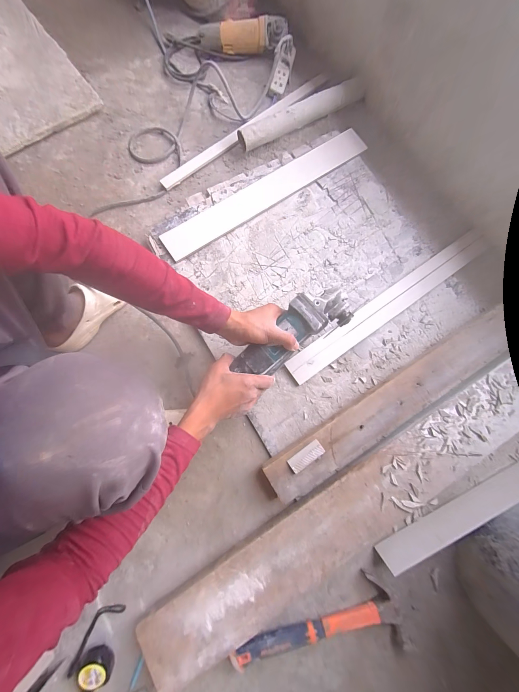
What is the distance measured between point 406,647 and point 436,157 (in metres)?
1.032

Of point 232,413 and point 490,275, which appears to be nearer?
point 232,413

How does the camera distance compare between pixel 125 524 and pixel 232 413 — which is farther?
pixel 232 413

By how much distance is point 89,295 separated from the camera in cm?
53.5

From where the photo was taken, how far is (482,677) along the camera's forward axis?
0.430 metres

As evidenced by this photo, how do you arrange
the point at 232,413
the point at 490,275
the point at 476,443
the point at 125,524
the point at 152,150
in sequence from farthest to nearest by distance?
the point at 152,150
the point at 490,275
the point at 476,443
the point at 232,413
the point at 125,524

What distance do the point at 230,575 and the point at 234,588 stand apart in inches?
0.82

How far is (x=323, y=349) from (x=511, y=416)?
37.8 cm

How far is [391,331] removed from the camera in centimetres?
59.5

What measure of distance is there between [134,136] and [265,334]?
0.712 m

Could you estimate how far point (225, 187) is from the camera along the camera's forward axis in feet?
2.115

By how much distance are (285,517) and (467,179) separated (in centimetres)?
85.3

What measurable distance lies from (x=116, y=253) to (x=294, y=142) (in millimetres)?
656

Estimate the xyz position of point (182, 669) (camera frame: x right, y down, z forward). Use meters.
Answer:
(-0.130, 0.542, 0.431)

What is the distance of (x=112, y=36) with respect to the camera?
78.4 cm

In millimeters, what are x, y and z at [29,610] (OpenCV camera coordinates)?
(-194, 223, 217)

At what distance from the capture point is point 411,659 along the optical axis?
459 mm

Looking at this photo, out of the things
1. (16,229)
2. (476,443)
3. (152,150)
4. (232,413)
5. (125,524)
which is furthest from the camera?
(152,150)

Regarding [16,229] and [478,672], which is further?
[478,672]

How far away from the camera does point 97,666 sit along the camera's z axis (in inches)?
17.41

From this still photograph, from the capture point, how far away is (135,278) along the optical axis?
330mm

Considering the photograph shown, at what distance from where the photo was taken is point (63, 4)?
773 mm

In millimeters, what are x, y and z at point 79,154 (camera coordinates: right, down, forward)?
(-475, -507, 680)
